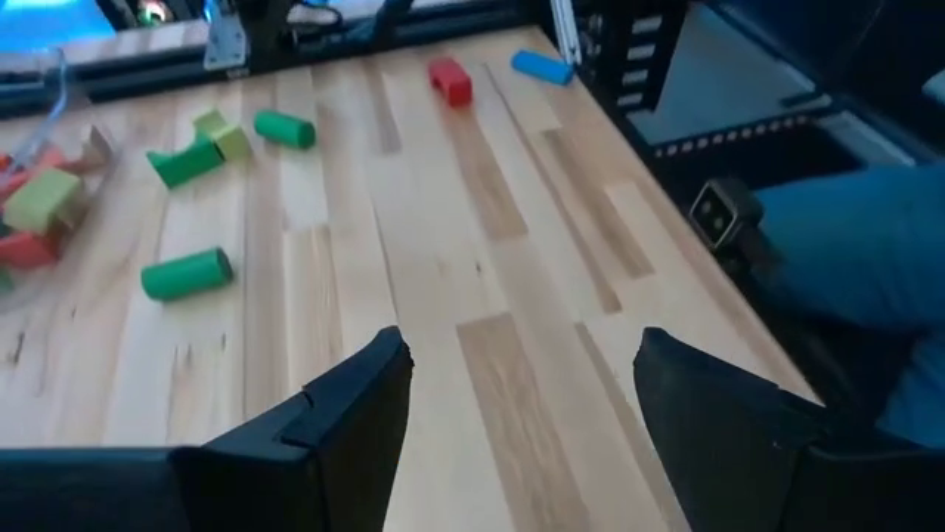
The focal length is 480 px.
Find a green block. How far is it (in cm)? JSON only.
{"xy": [45, 197], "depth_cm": 43.5}
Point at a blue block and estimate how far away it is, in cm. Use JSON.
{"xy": [536, 65], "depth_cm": 58.0}
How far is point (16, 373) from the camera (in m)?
0.367
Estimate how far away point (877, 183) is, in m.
0.719
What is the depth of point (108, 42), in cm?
67.8
